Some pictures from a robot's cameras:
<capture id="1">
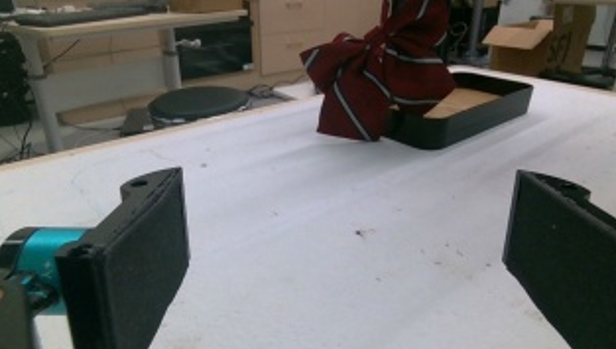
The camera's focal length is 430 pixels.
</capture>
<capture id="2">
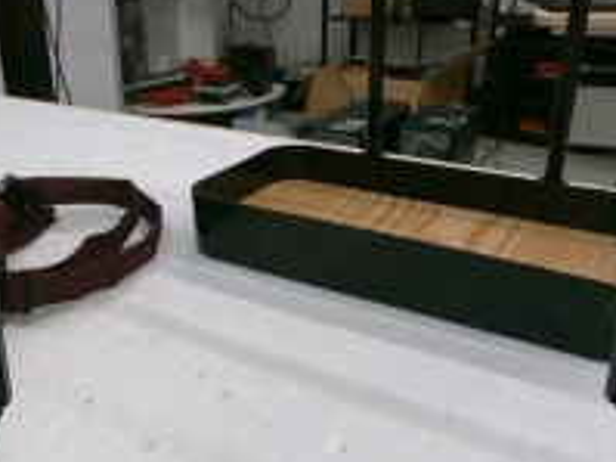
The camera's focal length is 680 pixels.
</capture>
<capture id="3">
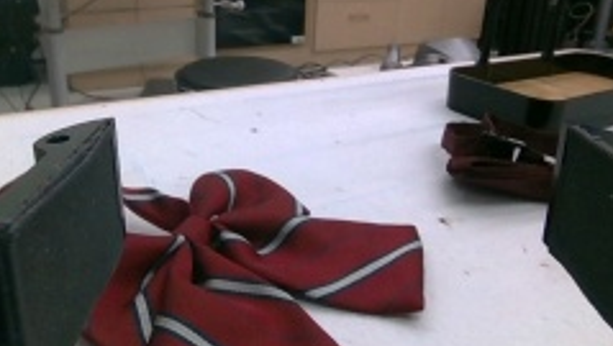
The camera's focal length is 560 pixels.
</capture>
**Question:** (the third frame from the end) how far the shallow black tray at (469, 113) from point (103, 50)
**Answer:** 2.23 metres

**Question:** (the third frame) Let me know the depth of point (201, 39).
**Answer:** 2.03 metres

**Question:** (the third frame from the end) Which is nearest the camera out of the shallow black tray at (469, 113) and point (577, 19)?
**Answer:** the shallow black tray at (469, 113)

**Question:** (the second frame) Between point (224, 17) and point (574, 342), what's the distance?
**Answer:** 3.45 metres

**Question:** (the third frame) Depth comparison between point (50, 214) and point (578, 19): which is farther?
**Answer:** point (578, 19)

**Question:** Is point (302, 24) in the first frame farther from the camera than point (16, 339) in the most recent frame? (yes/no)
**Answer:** yes

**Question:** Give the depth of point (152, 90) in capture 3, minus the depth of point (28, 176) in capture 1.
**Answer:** 2.04 metres

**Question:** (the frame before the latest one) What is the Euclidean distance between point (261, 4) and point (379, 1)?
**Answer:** 3.29 metres

